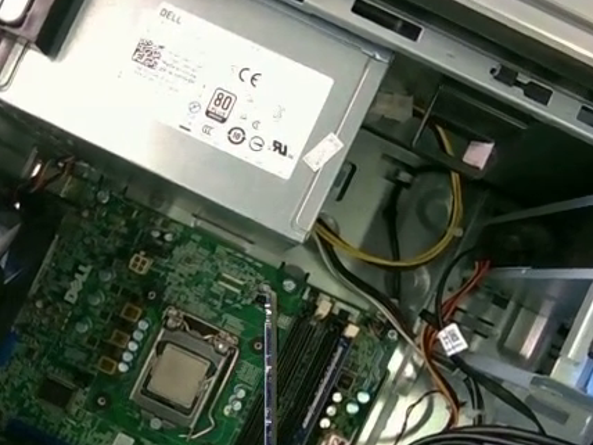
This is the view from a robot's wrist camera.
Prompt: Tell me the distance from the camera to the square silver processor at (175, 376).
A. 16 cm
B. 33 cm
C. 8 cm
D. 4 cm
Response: B.

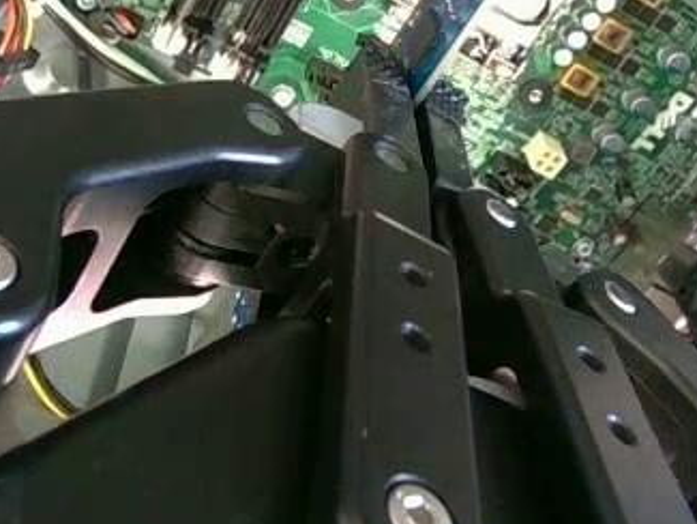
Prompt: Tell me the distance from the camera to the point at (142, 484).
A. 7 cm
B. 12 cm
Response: A.

